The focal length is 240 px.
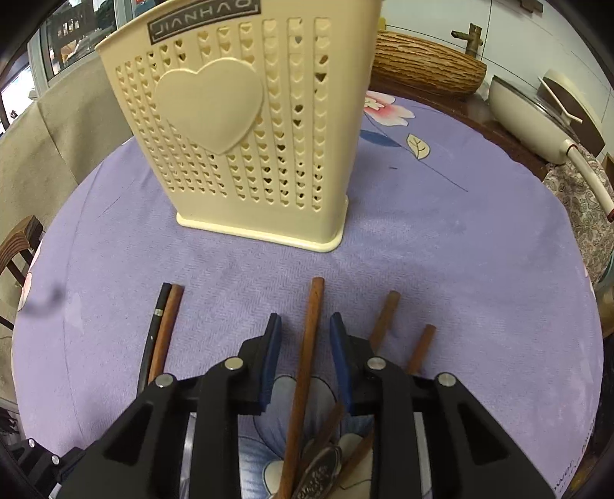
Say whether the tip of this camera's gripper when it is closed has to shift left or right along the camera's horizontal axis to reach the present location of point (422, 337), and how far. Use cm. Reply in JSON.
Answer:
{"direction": "right", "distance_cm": 6.6}

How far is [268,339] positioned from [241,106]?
0.323ft

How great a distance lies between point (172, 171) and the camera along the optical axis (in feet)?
0.41

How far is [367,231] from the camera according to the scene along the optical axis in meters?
0.17

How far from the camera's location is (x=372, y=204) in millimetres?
179

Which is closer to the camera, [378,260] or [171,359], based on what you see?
[171,359]

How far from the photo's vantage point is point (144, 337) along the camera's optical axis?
0.12 metres

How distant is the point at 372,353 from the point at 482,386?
94mm

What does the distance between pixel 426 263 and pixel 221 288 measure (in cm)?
13.8

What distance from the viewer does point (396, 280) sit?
0.14m

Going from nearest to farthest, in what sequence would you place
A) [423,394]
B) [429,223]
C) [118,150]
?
[423,394], [429,223], [118,150]

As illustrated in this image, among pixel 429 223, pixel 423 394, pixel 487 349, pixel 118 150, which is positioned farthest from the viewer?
pixel 118 150

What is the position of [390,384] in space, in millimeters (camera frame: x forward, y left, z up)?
(63, -26, -39)

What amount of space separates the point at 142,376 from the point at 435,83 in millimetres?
687

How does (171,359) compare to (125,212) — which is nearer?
(171,359)

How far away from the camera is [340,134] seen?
8.6 cm

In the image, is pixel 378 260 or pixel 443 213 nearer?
pixel 378 260

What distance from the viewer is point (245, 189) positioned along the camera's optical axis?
12.4 centimetres

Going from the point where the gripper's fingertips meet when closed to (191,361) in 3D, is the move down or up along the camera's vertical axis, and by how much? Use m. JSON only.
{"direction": "down", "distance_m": 0.022}

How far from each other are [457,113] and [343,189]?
47.8 centimetres

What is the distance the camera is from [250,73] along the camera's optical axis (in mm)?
65

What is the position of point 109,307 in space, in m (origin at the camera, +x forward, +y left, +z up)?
(0.129, 0.150, -0.036)

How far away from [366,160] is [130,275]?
23.4 cm

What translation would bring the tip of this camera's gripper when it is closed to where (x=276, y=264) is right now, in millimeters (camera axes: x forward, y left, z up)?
(22, 21, 34)

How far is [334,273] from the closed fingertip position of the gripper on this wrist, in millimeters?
37

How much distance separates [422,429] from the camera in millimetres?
91

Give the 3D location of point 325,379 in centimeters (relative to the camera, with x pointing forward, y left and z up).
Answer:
(11.3, -1.0, -6.3)
